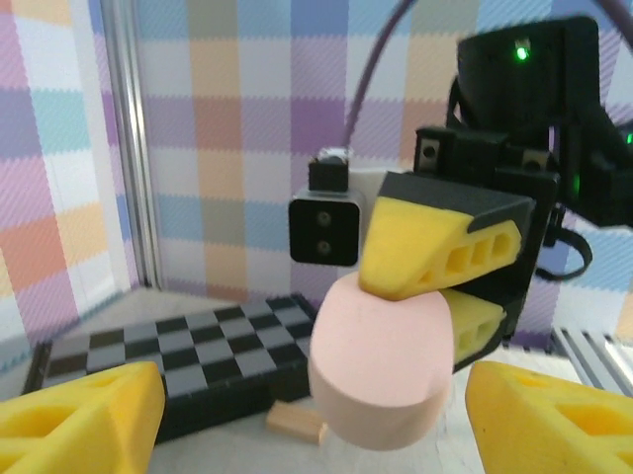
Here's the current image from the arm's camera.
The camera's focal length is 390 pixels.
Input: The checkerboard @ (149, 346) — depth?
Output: 48.0 cm
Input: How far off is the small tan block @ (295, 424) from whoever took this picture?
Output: 40.2 cm
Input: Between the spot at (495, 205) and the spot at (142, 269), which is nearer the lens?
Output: the spot at (495, 205)
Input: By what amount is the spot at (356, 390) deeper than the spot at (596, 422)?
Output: 2.7 cm
